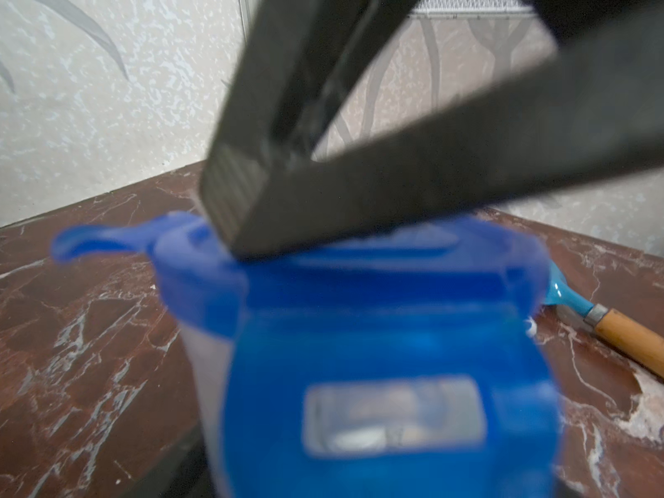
what's the real distance the spot at 636,367 to the spot at 414,99
Measure in cm. -> 42.0
what's the real distance the spot at 121,479 to the spot at 133,35
Measure in cm. -> 52.7
what's the real distance the spot at 416,74 to the spot at 650,222
Measure in cm. -> 38.0
Please compare the spot at 121,479 and the spot at 636,367 and say which is nearer to the camera. -> spot at 121,479
